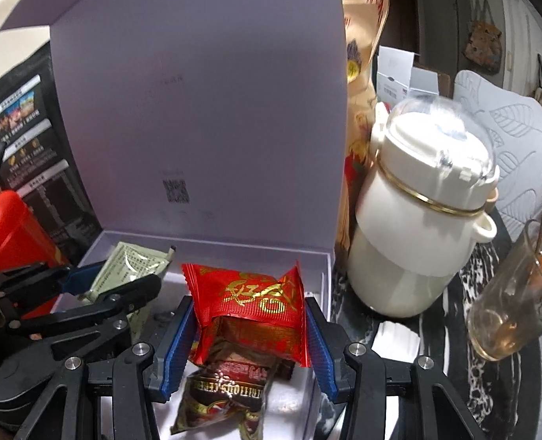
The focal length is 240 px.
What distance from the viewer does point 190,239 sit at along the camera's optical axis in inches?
7.42

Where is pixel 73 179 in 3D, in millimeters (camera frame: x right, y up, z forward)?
(-203, 47, 188)

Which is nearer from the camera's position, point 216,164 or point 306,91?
point 306,91

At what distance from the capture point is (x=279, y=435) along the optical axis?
0.388 feet

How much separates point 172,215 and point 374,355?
0.164 metres

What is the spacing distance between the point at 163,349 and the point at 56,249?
0.214 m

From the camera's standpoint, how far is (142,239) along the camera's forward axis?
20.1 centimetres

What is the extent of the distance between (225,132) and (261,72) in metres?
0.041

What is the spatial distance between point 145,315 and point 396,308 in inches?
7.60

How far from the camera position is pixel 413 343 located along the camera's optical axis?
14.6cm

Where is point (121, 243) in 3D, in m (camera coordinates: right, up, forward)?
(-0.110, -0.016, 0.154)

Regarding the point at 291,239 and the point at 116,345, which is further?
the point at 291,239

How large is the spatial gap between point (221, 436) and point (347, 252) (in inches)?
6.82

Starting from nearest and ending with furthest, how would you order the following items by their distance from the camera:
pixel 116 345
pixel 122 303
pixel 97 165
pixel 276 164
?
1. pixel 116 345
2. pixel 122 303
3. pixel 276 164
4. pixel 97 165

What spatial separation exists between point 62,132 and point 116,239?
12.7 cm

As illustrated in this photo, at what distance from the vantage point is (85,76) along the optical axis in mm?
115

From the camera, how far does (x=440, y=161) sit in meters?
0.095

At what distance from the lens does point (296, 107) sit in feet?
0.384

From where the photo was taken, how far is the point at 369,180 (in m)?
0.147

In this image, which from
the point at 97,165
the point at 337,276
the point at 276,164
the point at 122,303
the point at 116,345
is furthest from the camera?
the point at 337,276

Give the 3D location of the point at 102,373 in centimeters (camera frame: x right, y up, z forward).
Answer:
(-5.6, -5.1, 5.4)

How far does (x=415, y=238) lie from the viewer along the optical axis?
12.1 centimetres

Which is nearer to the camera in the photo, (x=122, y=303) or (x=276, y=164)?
(x=122, y=303)
